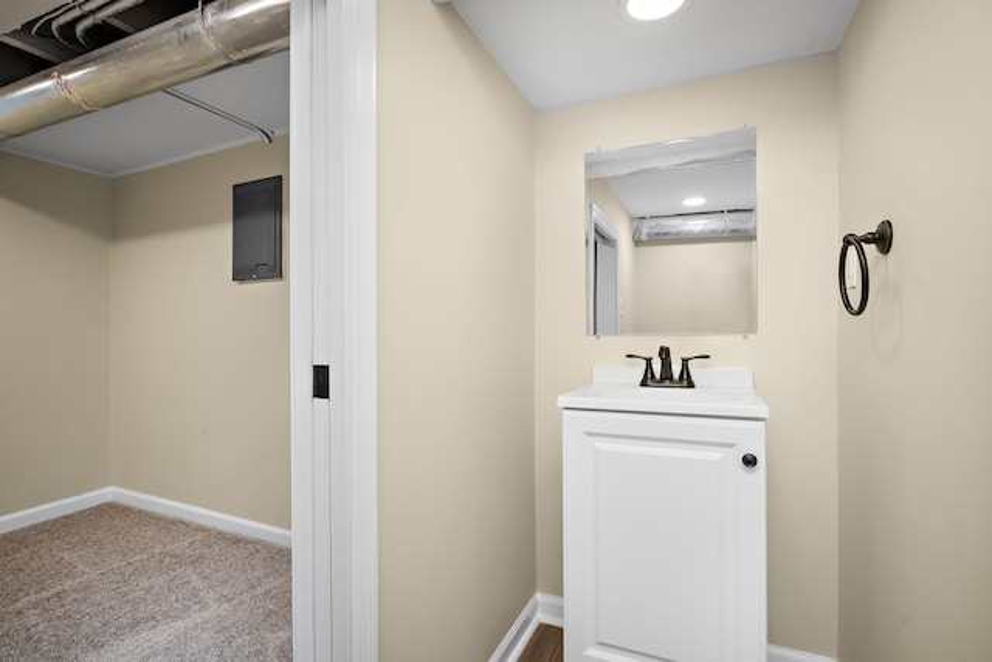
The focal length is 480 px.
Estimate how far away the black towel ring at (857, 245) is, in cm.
121.4
